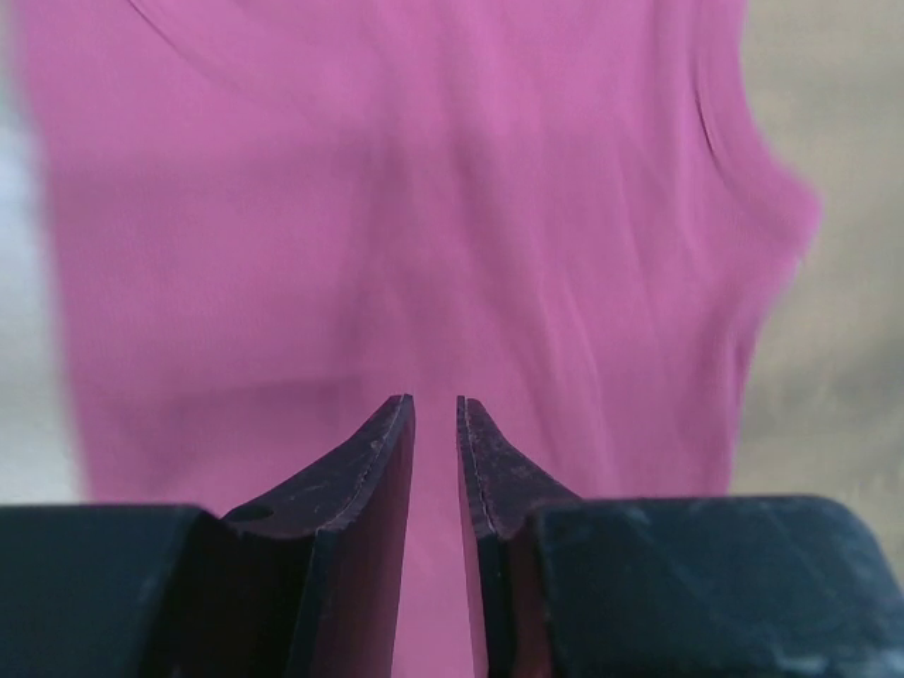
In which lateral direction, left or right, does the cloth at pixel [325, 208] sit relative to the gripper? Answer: I'd say left.
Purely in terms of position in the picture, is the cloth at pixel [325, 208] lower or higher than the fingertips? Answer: The cloth at pixel [325, 208] is higher in the picture.
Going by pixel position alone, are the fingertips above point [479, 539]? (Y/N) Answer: Y.
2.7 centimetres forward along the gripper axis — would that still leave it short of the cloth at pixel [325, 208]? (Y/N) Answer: Y.
